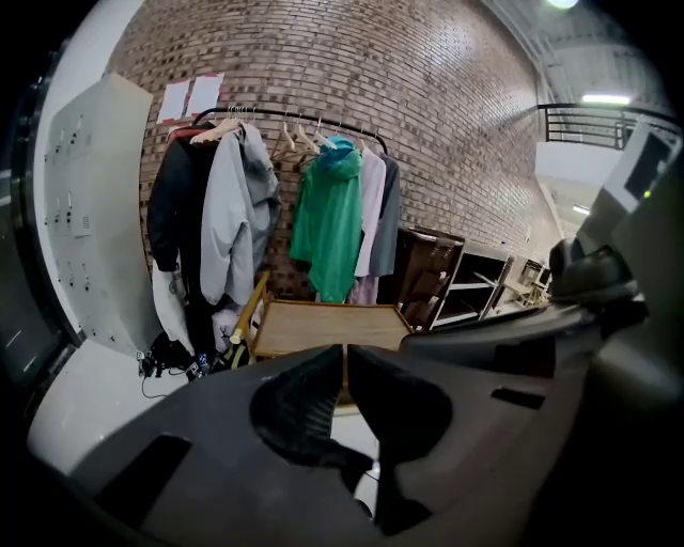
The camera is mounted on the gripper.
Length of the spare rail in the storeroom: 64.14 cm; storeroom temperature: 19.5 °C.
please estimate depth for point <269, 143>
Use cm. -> 74.6
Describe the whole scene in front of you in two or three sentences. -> Several garments, including dark, light grey, green and pale pink ones, hang from a dark rail in front of a brick wall. A pale cabinet with several locks stands on the left, and a dark shelving unit is on the right. My dark gripper fills the lower part of the view, with a wooden surface just beyond it.
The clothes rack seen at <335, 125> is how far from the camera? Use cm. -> 64.5
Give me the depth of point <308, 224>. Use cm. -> 91.6
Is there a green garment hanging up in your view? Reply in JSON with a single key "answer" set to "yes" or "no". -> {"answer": "yes"}
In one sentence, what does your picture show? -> It shows clothes on hangers along a rail against a brick wall, seen from above a dark gripper.
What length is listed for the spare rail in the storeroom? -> The spare rail in the storeroom is listed as 64.14 cm long.
